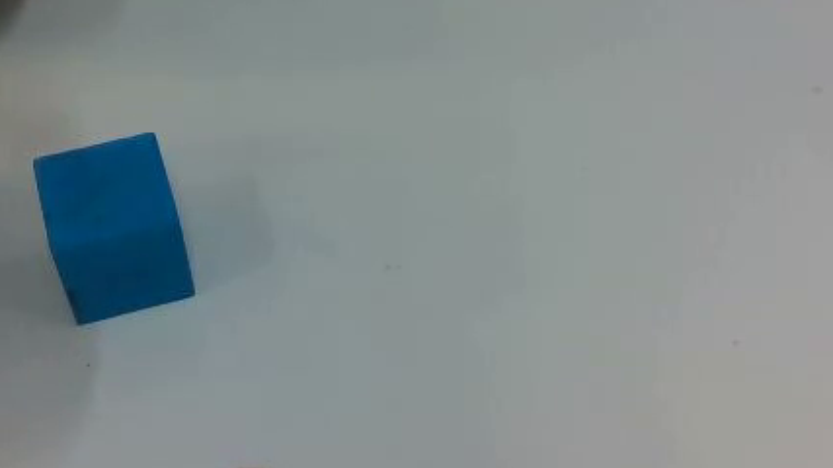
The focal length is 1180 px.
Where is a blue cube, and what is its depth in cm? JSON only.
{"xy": [108, 203], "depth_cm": 44.9}
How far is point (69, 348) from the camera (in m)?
0.47
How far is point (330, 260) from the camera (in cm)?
49.0
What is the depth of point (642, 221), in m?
0.50
